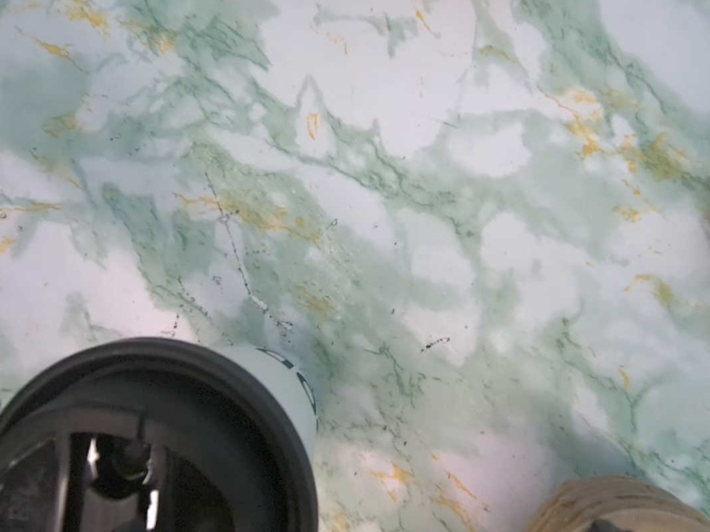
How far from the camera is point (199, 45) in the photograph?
0.758 ft

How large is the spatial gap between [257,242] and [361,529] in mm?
142

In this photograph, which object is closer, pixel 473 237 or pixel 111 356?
pixel 111 356

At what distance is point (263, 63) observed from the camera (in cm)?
23.0

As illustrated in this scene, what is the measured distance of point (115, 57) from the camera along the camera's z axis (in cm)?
23.1

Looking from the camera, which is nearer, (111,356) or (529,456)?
(111,356)

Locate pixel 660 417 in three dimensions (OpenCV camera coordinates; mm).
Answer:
(149, 70, 217)

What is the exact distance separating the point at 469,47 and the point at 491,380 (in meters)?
0.154

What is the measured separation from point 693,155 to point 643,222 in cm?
3.9

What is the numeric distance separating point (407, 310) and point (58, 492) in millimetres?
157

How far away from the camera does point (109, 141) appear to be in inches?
8.99

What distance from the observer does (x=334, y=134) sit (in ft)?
0.746

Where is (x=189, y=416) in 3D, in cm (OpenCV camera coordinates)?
(-3.9, 3.3, 10.3)

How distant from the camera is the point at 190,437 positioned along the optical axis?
0.318ft

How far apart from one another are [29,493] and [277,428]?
2.25 inches

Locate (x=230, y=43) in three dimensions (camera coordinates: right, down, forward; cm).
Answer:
(-6.3, -10.4, 23.1)

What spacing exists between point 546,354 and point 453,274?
0.190 feet

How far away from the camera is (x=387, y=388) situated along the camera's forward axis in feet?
0.717

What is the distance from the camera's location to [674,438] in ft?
0.709

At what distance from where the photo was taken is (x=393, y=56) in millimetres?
229

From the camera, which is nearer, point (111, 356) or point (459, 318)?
point (111, 356)
